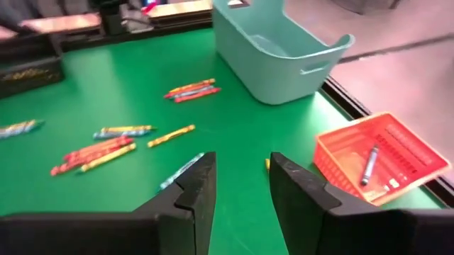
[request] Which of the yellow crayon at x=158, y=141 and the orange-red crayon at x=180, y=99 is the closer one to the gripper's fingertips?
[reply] The yellow crayon
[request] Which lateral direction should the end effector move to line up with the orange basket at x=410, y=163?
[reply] Right
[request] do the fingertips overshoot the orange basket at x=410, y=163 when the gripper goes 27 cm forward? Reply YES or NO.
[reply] YES
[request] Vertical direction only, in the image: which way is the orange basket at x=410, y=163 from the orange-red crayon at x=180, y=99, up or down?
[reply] Down
